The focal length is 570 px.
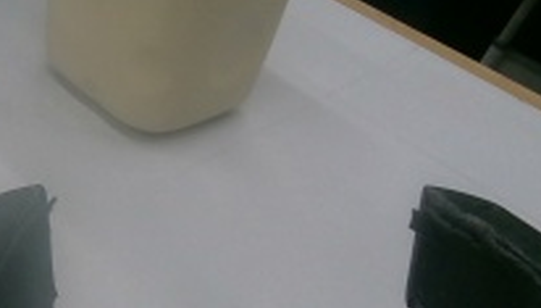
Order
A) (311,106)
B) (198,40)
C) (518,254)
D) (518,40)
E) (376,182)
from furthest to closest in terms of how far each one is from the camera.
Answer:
(518,40) > (311,106) > (376,182) > (198,40) > (518,254)

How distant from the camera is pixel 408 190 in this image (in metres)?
0.281

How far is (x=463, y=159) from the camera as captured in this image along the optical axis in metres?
0.327

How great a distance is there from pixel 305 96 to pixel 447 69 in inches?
5.96

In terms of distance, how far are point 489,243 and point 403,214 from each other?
0.179 m

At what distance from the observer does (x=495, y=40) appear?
1.636 meters

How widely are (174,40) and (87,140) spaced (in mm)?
55

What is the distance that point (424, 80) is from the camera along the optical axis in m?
0.402

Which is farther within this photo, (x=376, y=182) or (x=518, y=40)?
(x=518, y=40)

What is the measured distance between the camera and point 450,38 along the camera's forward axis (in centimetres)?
168.3

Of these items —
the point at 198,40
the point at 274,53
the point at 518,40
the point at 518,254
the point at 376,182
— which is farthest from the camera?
the point at 518,40

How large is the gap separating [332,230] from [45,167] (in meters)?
0.115

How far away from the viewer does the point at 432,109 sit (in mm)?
368

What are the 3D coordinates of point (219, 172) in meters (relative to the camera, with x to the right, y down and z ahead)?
(-0.022, 0.008, 0.240)

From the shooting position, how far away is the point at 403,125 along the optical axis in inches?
13.28

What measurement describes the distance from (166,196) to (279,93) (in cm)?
12.0

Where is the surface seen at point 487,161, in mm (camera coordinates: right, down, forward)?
(116, 5, 333)

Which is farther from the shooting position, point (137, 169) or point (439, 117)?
point (439, 117)

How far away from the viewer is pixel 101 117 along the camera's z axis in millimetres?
242

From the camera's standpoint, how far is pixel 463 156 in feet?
1.080

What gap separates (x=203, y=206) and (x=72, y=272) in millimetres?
63

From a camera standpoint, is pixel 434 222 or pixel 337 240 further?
pixel 337 240

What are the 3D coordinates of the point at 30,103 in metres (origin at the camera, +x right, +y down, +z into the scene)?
(-0.102, -0.022, 0.233)
